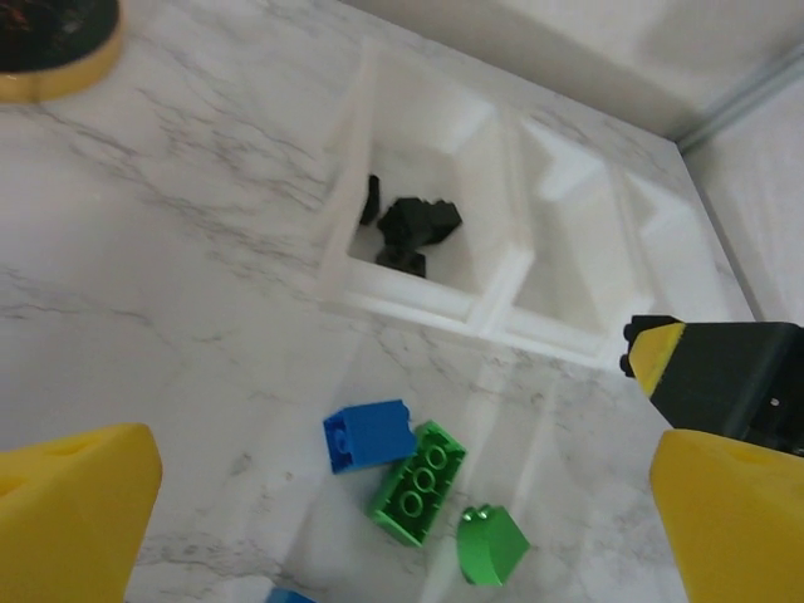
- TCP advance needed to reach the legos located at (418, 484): 13.0 centimeters.
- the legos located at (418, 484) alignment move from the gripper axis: Right 0.8 centimeters; down 16.5 centimeters.
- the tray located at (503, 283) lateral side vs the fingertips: Right.
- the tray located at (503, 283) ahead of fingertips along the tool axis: 22.2 centimeters.
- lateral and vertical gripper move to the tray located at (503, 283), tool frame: Right 6.3 centimeters; down 7.9 centimeters.
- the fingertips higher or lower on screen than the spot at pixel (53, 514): Higher.
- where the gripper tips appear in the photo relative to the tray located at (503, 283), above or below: Below.
